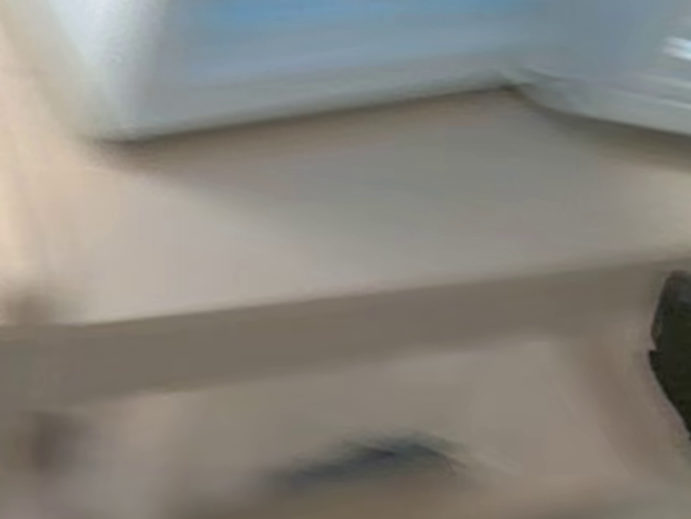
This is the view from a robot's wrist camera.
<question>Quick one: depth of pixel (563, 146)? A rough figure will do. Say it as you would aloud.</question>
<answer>seventy-eight centimetres</answer>
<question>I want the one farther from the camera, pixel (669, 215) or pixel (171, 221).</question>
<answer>pixel (669, 215)</answer>
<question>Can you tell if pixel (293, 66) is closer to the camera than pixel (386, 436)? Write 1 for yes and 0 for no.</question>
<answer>1</answer>
